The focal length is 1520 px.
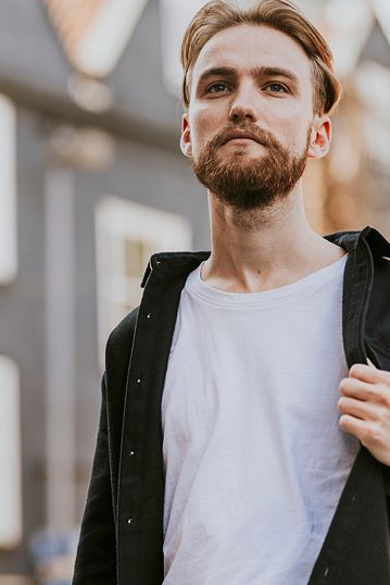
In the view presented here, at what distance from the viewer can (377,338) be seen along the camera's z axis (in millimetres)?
1640

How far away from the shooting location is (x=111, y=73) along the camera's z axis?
891cm

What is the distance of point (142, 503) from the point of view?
1738mm

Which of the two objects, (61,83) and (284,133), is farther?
(61,83)

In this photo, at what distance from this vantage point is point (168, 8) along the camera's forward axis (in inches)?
365

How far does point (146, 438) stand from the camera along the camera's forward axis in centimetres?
176

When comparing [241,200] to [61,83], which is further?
[61,83]

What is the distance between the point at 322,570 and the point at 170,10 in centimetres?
801

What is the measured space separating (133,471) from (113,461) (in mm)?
73

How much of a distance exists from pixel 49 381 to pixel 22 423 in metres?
0.28

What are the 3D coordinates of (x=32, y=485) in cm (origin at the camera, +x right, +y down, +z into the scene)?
(-87, 103, 817)

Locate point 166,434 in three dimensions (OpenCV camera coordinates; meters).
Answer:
(-0.03, 0.16, 1.75)

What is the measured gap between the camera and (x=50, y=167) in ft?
28.1

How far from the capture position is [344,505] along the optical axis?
155 cm

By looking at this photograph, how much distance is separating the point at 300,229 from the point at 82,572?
492 mm

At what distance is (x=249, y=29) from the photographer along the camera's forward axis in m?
1.80

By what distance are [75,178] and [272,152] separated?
6988 millimetres

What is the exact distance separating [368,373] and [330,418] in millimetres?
144

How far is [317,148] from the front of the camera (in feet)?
6.03

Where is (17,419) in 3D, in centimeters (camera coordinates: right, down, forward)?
(-95, 68, 822)

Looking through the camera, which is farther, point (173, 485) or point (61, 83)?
point (61, 83)
